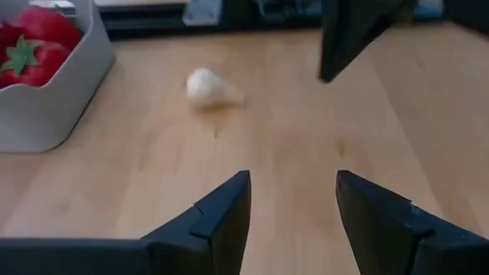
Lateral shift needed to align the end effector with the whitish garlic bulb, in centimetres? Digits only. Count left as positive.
+7.5

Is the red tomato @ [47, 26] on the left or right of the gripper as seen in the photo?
left

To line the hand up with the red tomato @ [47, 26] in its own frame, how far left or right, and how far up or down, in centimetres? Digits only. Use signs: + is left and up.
(+26.3, +7.3)

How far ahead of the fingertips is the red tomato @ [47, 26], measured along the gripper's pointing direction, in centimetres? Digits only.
23.2

